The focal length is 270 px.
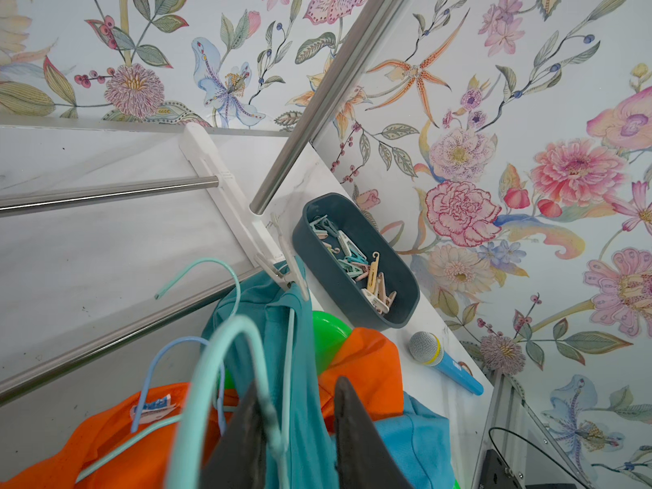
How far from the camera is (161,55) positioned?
40.9cm

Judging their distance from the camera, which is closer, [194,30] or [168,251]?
[168,251]

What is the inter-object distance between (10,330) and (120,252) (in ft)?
0.36

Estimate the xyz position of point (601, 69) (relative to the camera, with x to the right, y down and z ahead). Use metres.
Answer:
(0.441, -0.264, 0.478)

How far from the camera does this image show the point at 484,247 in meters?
0.63

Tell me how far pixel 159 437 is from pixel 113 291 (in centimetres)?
18.4

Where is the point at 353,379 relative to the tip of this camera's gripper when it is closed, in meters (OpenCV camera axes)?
(0.036, 0.083, 0.198)

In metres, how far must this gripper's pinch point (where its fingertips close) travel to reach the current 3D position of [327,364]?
0.23

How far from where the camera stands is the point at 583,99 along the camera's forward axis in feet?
1.63

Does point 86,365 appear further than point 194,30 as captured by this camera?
No

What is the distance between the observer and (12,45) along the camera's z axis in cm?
28.7

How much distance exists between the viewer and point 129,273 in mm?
297

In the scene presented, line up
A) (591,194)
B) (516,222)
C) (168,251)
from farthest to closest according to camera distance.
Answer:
1. (516,222)
2. (591,194)
3. (168,251)

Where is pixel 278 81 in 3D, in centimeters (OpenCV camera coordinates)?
(-10.9, -34.7, 60.8)

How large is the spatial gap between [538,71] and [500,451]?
0.63m

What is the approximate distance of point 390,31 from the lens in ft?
2.10

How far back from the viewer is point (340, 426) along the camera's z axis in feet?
0.26

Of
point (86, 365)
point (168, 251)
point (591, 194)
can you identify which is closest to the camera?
point (86, 365)

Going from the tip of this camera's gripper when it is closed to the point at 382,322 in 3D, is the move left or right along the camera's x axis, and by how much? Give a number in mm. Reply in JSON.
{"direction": "right", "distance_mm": 91}

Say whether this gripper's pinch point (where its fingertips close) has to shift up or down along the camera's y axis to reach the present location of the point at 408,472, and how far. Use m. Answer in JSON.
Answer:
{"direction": "down", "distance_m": 0.146}

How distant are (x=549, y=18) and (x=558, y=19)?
1.2 cm

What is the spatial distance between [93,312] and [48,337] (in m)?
0.04

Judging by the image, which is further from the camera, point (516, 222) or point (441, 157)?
point (441, 157)

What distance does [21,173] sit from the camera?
11.08 inches

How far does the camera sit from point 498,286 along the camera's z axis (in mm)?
634

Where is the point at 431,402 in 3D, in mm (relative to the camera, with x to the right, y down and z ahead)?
(172, 245, 477)

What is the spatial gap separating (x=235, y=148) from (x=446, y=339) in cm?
57.8
